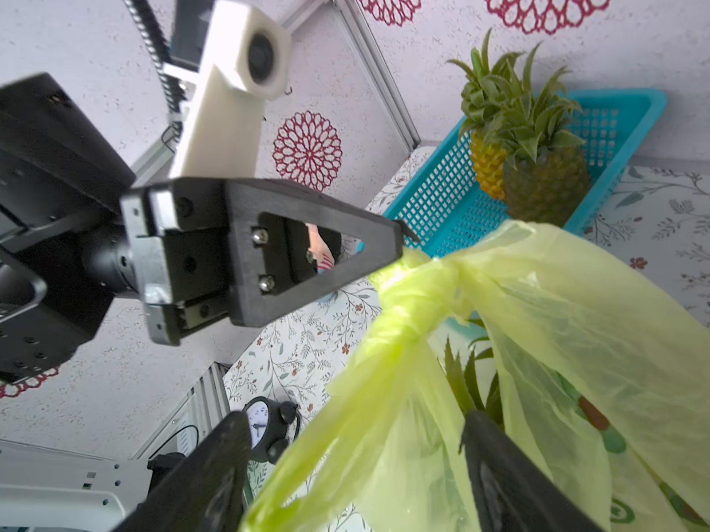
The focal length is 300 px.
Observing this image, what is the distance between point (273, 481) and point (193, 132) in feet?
0.449

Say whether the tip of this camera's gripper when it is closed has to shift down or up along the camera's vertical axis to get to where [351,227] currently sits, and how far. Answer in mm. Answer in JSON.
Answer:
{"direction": "up", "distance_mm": 65}

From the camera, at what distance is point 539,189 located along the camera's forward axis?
0.350m

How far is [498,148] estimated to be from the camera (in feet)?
1.391

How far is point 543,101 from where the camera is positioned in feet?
1.011

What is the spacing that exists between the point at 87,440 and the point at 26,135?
78.7 centimetres

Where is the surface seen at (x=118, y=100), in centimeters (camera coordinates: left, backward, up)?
(38.8, -48.7, 25.4)

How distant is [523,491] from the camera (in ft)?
0.215

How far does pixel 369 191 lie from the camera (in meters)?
0.803

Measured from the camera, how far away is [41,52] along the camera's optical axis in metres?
0.428

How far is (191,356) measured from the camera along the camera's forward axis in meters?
0.708

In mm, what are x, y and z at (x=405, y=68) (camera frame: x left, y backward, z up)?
(-109, -639, 402)

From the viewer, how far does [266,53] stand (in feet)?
0.455

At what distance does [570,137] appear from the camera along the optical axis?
312 millimetres

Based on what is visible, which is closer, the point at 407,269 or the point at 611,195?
the point at 407,269

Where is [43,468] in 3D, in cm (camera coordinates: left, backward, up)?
(32.1, -31.3, -19.5)

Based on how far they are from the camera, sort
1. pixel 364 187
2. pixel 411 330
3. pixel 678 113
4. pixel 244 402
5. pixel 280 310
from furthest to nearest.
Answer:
pixel 364 187
pixel 244 402
pixel 678 113
pixel 280 310
pixel 411 330

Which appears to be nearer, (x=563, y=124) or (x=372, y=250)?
(x=372, y=250)

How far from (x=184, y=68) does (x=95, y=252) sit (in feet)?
0.377

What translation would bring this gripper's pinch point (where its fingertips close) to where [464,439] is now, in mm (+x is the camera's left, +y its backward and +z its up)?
(-35, -5, -5)

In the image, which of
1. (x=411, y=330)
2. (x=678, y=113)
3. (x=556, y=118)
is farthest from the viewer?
(x=678, y=113)

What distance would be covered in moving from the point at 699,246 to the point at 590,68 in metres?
0.252

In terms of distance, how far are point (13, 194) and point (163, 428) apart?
2.453 feet

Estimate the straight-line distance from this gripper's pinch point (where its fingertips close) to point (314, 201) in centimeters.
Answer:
8.5

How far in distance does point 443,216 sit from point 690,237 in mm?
304

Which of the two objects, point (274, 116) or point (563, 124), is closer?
point (563, 124)

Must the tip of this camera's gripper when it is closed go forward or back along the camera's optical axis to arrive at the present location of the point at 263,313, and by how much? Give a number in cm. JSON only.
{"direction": "forward", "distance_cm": 4.7}
